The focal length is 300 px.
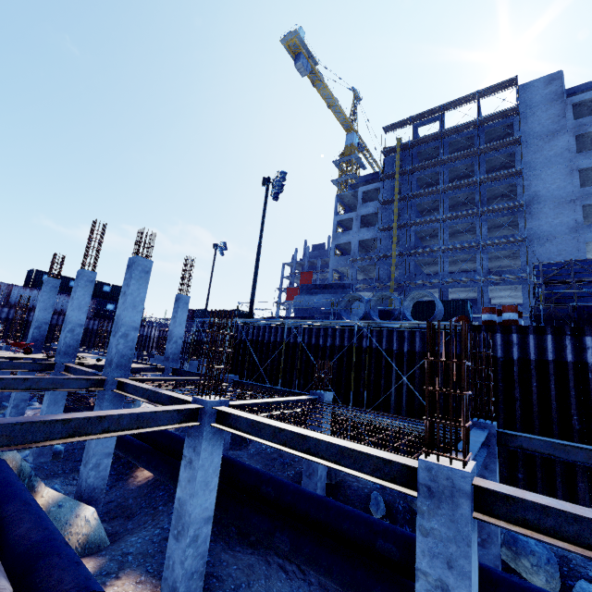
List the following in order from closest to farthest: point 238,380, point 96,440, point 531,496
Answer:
point 531,496
point 96,440
point 238,380

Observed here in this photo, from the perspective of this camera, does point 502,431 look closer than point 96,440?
Yes

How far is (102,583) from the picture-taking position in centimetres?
654

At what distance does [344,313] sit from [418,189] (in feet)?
113

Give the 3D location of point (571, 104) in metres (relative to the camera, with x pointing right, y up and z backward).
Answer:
(29.75, 20.65, -32.00)

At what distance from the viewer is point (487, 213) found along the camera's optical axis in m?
34.1

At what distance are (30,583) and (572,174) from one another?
45.0 m

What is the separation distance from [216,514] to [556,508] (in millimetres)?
8905

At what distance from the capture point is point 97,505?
9.08 metres

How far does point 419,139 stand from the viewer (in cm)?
4003

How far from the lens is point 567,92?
39.3m

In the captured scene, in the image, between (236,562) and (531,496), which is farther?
(236,562)

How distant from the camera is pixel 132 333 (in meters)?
10.1

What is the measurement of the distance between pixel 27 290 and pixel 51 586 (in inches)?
1513

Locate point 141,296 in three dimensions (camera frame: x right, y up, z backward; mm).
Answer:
(-5406, -16, -10391)

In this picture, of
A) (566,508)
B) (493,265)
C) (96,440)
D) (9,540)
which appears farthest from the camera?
(493,265)

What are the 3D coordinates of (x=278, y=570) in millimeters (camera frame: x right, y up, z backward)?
(-435, -6975, -7527)

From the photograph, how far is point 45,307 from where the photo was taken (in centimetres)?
1609

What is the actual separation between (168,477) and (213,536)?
8.28 ft

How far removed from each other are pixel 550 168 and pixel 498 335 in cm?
3198

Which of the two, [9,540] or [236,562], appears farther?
[236,562]

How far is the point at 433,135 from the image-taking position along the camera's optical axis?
3916 cm

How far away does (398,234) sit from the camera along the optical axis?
4034 cm
